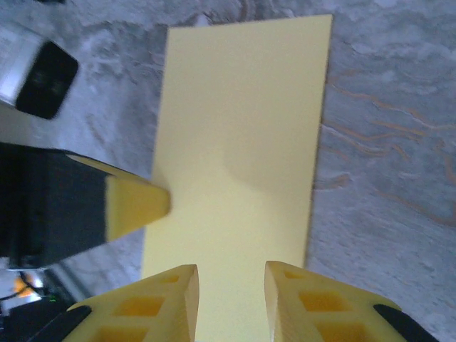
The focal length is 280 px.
Vertical TCP aim correction toward the paper at [239, 124] (wrist cam)	Up
sideways alignment to the paper at [239, 124]	Right 0.6 cm
the paper at [239, 124] depth along approach from fingertips	10.9 cm
